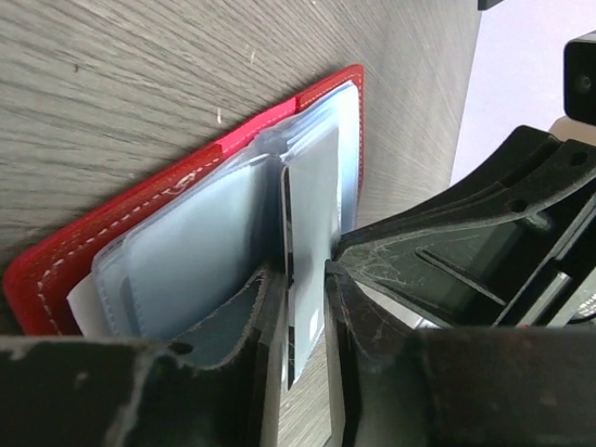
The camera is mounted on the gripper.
Relative to the camera, the point at <388, 322> sits at a depth of 0.089 m.
Along the camera's viewing axis, the point at <405, 45> is 0.275 m out.
Between the point at <277, 208> and the point at <41, 265>, the object deeper in the scene is the point at <277, 208>.
The point at <251, 270> has a depth from the camera of 0.129 m.
